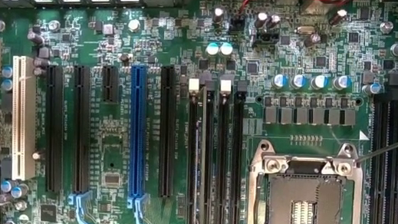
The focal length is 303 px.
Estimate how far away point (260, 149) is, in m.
0.210
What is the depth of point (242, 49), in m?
0.209
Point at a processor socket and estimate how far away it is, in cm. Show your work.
Pixel: (303, 207)
Opposite edges: (247, 208), (361, 213)
Apparent span = sqrt((361 - 247)^2 + (213 - 208)^2) = 114 px
Actual span ≈ 7.8 cm
Distance = focal length * actual span / apparent span = 303 * 7.8 / 114 = 20.7 cm
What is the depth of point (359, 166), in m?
0.201
